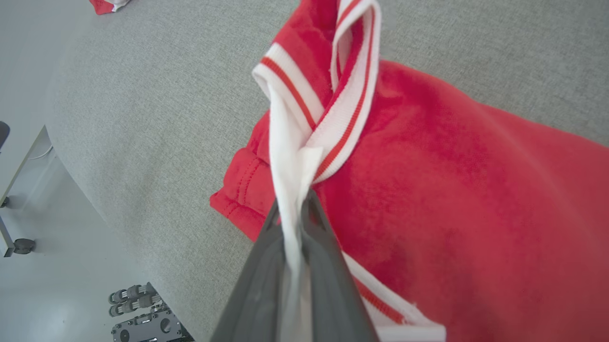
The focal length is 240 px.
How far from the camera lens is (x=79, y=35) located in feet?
1.007

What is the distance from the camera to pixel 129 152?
21.5 cm

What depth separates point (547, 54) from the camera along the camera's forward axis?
0.390 feet

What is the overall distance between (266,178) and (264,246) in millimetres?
66

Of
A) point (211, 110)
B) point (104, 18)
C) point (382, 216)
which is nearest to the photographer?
point (382, 216)

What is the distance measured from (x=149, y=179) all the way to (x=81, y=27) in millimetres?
300

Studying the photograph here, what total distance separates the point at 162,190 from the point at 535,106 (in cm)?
25.4

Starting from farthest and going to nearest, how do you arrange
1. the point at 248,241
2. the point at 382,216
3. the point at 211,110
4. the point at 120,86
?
the point at 120,86, the point at 211,110, the point at 248,241, the point at 382,216

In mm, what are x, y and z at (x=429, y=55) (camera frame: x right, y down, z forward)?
(75, -68, 136)

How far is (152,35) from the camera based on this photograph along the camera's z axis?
0.228m

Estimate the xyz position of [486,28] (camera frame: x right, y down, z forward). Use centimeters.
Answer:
(10.7, -8.3, 13.1)

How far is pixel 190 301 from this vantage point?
0.175 metres

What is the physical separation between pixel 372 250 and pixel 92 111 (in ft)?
1.051

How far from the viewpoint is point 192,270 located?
0.572ft

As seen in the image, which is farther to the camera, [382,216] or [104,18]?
[104,18]

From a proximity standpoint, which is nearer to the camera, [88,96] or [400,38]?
[400,38]

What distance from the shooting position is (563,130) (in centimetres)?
10.9

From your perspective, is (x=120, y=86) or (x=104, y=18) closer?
(x=120, y=86)

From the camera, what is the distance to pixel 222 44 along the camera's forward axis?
190mm

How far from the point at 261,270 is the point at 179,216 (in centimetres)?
14.8

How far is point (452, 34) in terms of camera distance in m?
0.135

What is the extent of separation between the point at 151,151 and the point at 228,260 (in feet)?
0.397

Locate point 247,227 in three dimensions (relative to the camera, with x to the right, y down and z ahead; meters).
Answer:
(-0.034, 0.035, 0.141)
